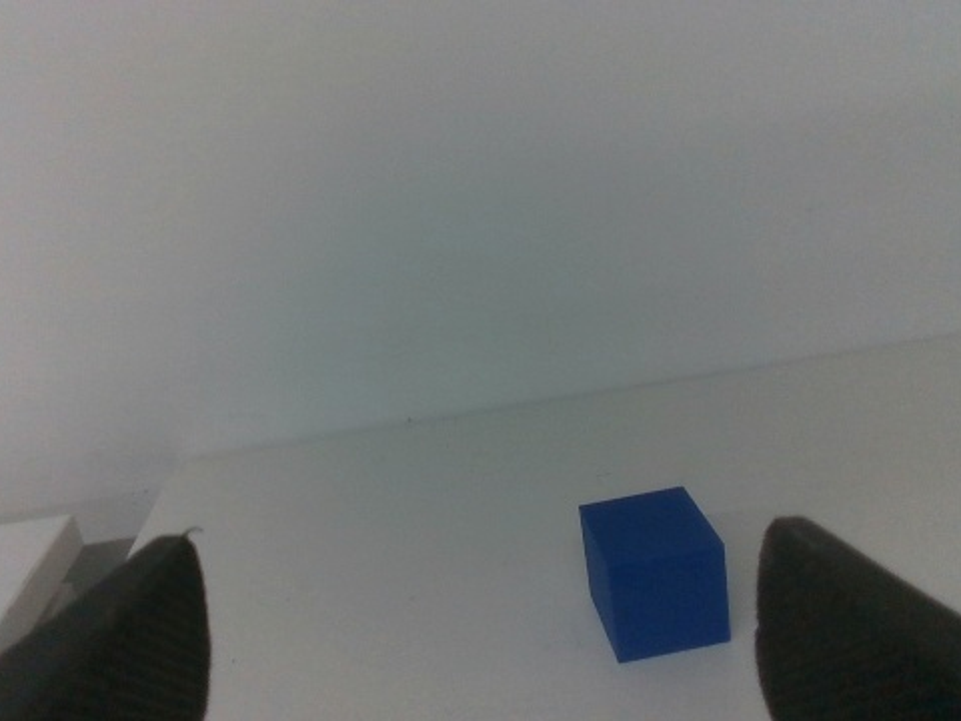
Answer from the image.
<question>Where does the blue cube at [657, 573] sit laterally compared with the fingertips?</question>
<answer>0.081m right</answer>
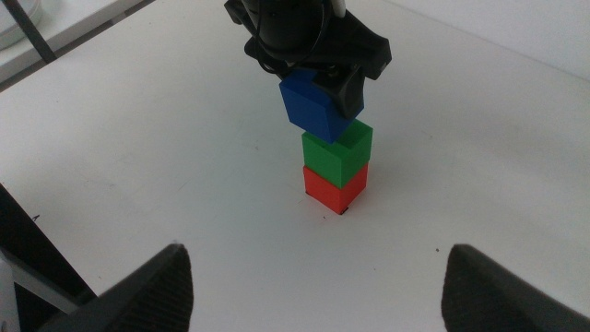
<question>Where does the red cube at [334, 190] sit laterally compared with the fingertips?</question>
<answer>0.032m right</answer>
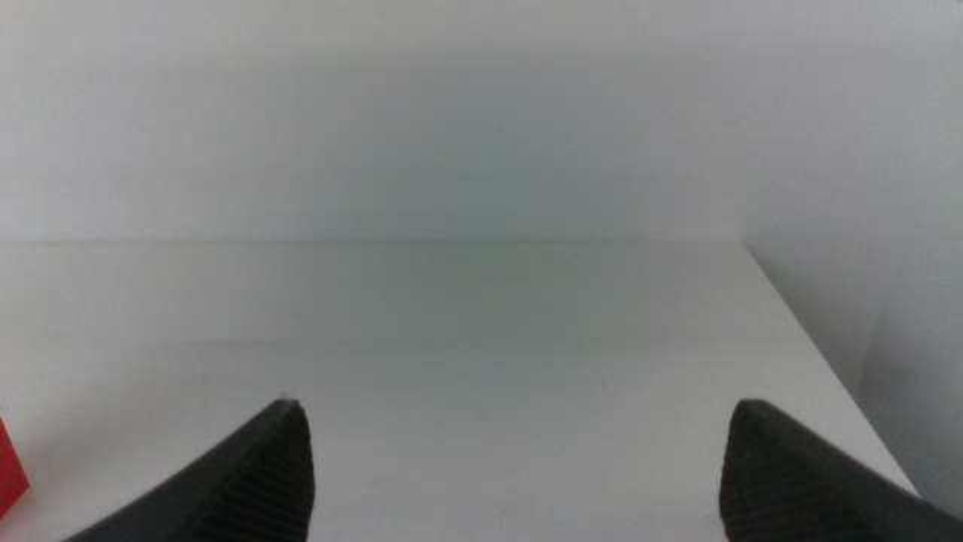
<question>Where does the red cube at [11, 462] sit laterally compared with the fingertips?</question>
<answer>0.259m left</answer>
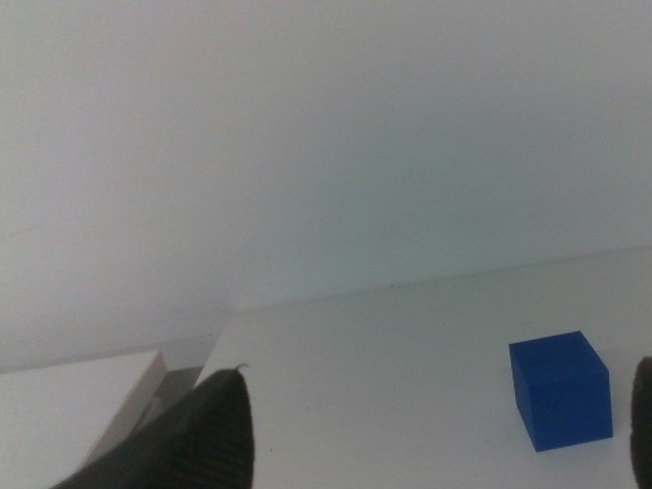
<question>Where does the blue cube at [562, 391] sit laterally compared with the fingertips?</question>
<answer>0.081m right</answer>
